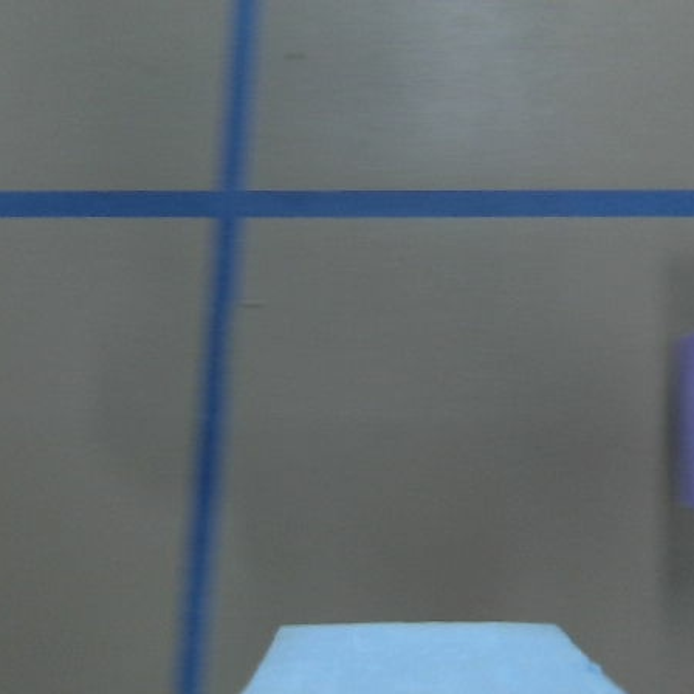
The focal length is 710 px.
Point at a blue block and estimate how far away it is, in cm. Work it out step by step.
Location: (431, 682)
Opposite edges: (251, 683), (611, 683)
Apparent span = 611 - 251 = 360 px
Real span ~ 5.7 cm
Depth = focal length * real span / apparent span = 710 * 5.7 / 360 = 11.2 cm
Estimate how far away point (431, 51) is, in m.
0.260
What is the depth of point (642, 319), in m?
0.252
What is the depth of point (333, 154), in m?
0.258
